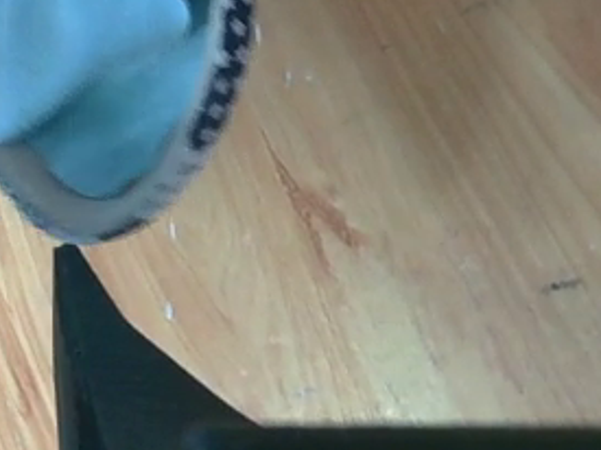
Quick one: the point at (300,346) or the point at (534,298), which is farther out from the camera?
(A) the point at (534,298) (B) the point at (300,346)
(B)
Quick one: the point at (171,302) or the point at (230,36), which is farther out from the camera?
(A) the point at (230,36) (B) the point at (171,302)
(B)
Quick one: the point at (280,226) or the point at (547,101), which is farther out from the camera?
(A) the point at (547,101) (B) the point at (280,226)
(B)
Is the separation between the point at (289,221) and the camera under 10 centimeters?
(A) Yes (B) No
(B)
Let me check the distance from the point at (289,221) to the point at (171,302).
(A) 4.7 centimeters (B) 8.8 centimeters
(A)
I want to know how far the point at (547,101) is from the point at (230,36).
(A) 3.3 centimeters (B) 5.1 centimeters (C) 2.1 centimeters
(B)
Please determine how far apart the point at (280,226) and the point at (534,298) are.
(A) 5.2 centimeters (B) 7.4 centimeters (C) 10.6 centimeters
(A)
